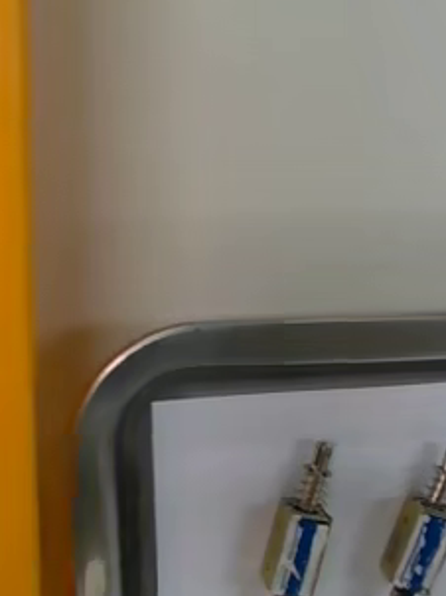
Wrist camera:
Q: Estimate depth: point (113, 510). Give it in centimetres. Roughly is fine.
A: About 23 centimetres.
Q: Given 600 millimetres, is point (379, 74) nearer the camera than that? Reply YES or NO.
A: YES.
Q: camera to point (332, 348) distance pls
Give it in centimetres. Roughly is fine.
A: About 23 centimetres.
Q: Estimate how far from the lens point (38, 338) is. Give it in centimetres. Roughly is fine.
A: About 24 centimetres.
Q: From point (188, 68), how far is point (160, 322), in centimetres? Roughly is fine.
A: About 8 centimetres.
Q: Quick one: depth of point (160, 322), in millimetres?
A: About 250 millimetres.
